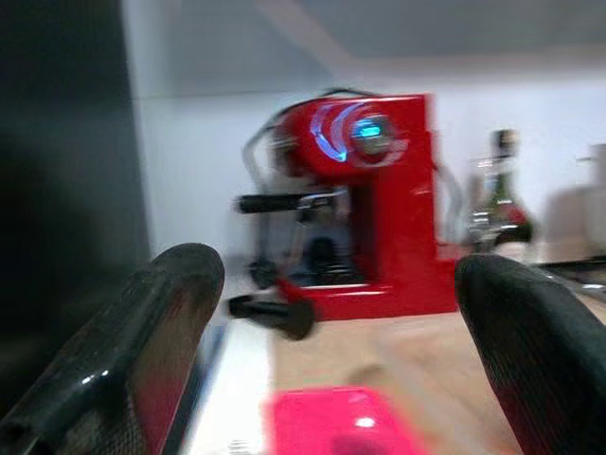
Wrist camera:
Compute the norm of the vector from the point at (157, 297) to the point at (282, 276). (Unit: mm) Roughly is fine.
=> 488
Where along the depth axis is the point at (282, 276), counting from the camera? (Unit: mm) Roughly is fine.
=> 554
How far is the point at (157, 108) beyond the point at (142, 283) as seen from the camera? (Unit: mm) Roughly is fine.
=> 548
Camera distance of the point at (170, 298)? (Unit: mm) Roughly is fine.
=> 69
